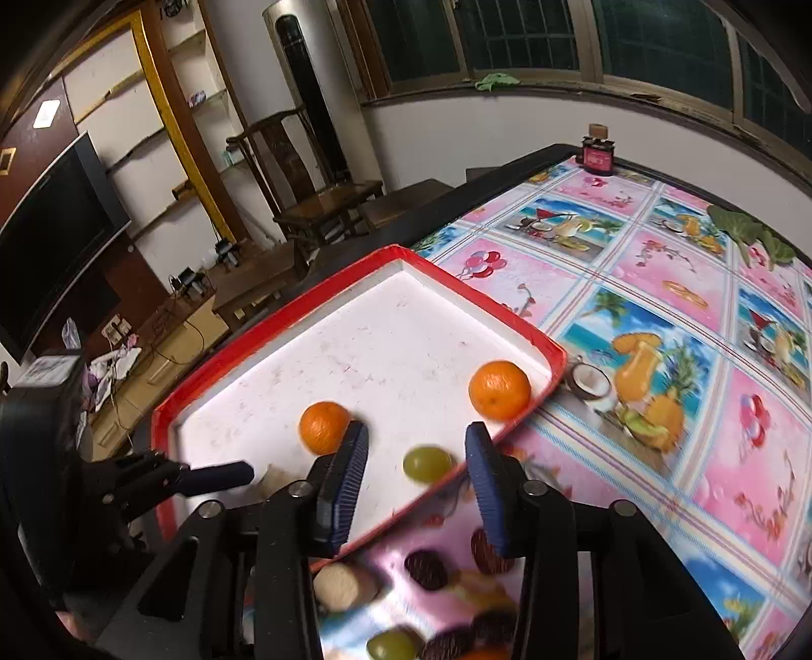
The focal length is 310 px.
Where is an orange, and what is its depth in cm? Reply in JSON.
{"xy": [500, 386], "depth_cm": 16.8}
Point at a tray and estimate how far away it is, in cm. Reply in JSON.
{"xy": [390, 337], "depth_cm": 25.1}
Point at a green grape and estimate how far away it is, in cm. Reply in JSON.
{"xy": [427, 464], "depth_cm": 16.1}
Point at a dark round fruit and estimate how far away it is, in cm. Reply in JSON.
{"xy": [424, 564], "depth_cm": 13.0}
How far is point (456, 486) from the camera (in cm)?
16.9
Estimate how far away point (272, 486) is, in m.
0.159
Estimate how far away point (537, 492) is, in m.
0.074
